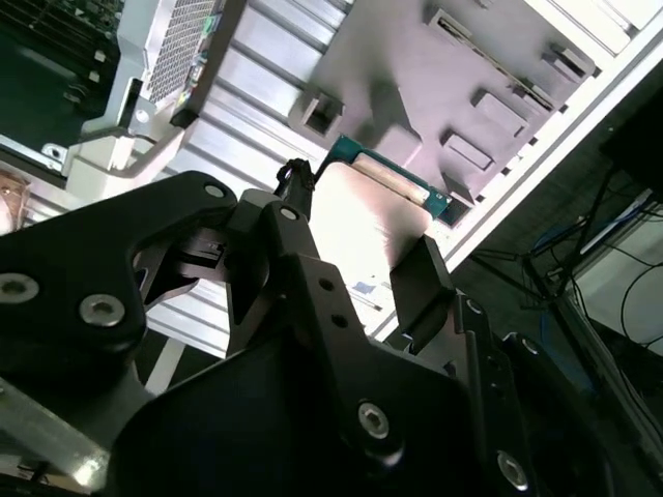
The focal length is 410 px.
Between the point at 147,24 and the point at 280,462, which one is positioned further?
the point at 147,24

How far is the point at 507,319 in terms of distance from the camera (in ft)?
5.461

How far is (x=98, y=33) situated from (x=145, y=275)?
14.78 inches

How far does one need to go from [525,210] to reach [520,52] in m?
1.137

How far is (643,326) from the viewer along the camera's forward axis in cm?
149.6

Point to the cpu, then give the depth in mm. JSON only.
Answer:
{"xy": [368, 212], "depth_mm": 145}

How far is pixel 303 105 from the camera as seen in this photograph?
1.302 feet

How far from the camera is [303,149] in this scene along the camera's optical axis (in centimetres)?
43.8

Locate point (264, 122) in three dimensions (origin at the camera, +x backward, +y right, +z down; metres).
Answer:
(-0.423, -0.068, -0.126)

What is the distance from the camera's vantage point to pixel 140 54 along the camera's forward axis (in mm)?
235

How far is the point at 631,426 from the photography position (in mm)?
981

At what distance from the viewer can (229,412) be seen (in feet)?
0.208

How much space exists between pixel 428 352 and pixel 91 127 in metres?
0.268

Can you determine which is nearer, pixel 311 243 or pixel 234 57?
pixel 311 243

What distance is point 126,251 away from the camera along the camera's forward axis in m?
0.077

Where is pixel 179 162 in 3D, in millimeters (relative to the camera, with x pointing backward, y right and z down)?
(-451, -166, -92)

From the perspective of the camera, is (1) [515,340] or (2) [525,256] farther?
(2) [525,256]

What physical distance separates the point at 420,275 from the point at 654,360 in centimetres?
199.7
